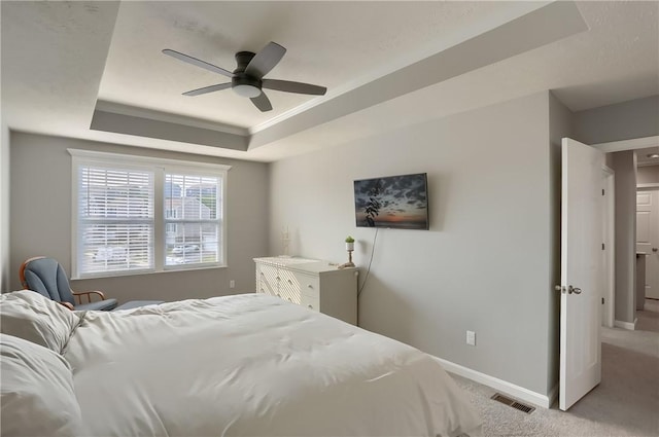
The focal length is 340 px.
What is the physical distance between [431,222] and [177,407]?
8.80 feet

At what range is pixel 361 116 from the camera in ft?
10.6

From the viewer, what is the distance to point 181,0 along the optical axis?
6.46ft

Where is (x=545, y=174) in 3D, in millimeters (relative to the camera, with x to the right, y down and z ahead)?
(1639, -336, 2545)

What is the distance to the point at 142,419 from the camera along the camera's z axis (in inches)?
43.5

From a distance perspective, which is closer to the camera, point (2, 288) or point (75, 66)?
point (75, 66)

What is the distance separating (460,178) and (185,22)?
2484 millimetres

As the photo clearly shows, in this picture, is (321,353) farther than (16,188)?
No

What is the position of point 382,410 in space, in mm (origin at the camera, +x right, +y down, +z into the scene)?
(211, 764, 1330)

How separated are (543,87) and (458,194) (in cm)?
104

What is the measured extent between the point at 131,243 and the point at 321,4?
3.93 metres

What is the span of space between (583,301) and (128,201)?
509 centimetres

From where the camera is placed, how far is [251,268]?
558 cm

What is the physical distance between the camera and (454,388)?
64.4 inches

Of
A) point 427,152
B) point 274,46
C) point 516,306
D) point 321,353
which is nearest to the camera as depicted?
point 321,353

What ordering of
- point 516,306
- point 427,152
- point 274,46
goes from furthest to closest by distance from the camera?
point 427,152 > point 516,306 > point 274,46

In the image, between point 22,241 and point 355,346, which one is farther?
point 22,241

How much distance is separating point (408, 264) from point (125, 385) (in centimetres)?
274

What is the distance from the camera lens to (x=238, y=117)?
165 inches

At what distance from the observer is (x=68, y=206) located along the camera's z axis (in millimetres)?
4039

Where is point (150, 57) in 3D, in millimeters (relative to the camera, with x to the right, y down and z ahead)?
(-1394, -1261, 2613)

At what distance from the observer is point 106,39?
1899 millimetres

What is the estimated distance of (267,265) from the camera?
463 cm
